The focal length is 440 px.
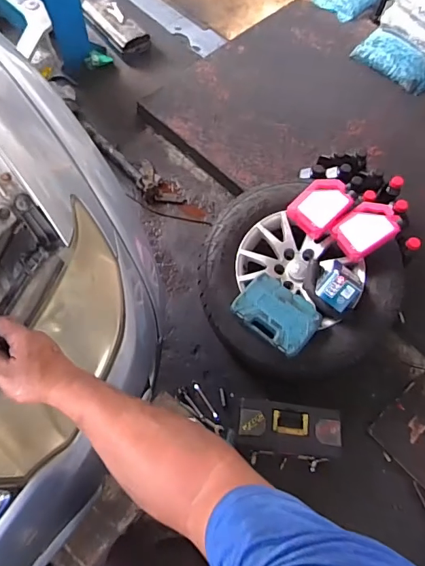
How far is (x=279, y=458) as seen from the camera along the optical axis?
153.9 centimetres

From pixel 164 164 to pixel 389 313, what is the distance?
48.79 inches

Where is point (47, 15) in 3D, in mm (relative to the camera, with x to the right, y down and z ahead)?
(-717, -1167, 1849)

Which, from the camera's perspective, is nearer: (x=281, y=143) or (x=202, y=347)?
(x=202, y=347)

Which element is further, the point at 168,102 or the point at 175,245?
the point at 168,102

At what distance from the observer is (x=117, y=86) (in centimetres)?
227.7

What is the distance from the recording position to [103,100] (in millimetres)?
2299

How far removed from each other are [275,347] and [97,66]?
1729 millimetres

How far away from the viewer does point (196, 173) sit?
2.087 meters

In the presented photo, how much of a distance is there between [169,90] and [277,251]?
45.11 inches

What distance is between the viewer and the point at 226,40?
233.1 cm

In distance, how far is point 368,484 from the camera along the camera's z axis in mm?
1520

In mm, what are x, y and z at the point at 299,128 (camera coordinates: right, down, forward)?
(418, -744, 2078)

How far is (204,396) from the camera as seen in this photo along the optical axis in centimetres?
168.4

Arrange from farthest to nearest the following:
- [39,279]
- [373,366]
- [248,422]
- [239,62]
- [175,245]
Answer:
[239,62] > [175,245] > [373,366] > [248,422] > [39,279]

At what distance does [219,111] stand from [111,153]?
0.592m

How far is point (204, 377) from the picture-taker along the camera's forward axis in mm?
1726

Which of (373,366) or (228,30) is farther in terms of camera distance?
(228,30)

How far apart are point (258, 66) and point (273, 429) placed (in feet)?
5.554

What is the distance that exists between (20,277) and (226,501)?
0.431 metres

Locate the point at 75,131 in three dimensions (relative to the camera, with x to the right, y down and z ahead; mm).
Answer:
(-269, -298, 843)

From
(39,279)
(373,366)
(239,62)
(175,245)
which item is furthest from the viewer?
(239,62)

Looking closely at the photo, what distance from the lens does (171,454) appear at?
45.3 centimetres
